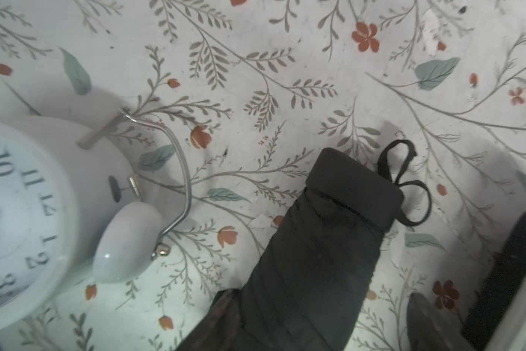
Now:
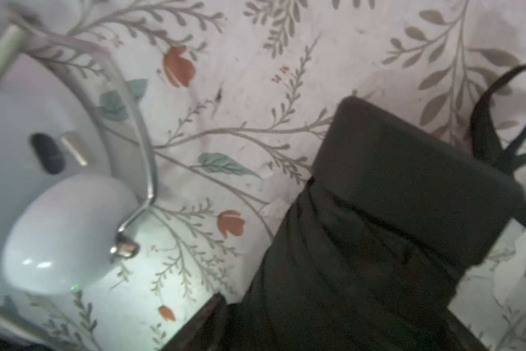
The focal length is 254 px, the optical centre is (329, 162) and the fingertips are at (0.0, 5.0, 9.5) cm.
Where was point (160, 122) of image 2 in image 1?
[183, 170]
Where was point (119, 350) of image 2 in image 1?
out of view
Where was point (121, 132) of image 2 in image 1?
[152, 178]
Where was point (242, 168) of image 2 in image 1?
[237, 196]
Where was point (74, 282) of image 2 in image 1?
[124, 275]
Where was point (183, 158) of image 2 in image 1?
[197, 192]
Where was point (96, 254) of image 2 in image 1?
[143, 252]
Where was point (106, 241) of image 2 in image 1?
[151, 243]
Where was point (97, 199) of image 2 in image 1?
[149, 215]
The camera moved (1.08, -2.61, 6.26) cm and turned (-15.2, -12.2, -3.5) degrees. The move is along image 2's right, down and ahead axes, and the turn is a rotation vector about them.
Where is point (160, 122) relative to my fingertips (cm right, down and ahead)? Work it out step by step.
Match in image 1: (183, 170)
Lens distortion: small
Without the rotation = (183, 170) rotated by (15.2, 12.2, 3.5) degrees = (247, 97)
Parallax in x = 247 − 160 = 87 px
Pixels from centre = 247 − 329 = -82 px
Depth = (focal length × move right − pixels from centre × move ahead) ÷ parallax = (254 × 1.08 − (-82) × 6.26) ÷ 87 = (274.32 − (-513.32)) ÷ 87 = 787.64 ÷ 87 = 9.1 cm
Right of the camera = (x − centre x) × depth ÷ focal length = (160 − 329) × 9.1 ÷ 254 = -6.1 cm
Down from the camera = (y − centre y) × depth ÷ focal length = (122 − 162) × 9.1 ÷ 254 = -1.4 cm
From the fingertips = (right, down, depth) − fingertips = (-6.1, -1.4, 9.1) − (0.0, 5.0, 9.5) = (-6.1, -6.4, -0.4) cm
Is that point where the fingertips would close? no
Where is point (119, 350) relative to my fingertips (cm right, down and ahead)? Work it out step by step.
Match in image 1: out of view, so can't triangulate
Depth by eye ≈ 12.3 cm
Right of the camera ≈ -10.1 cm
Down from the camera ≈ 8.6 cm
From the fingertips = (right, down, depth) − fingertips = (-10.1, 8.6, 12.3) − (0.0, 5.0, 9.5) = (-10.1, 3.6, 2.8) cm
Is that point where the fingertips would close? no
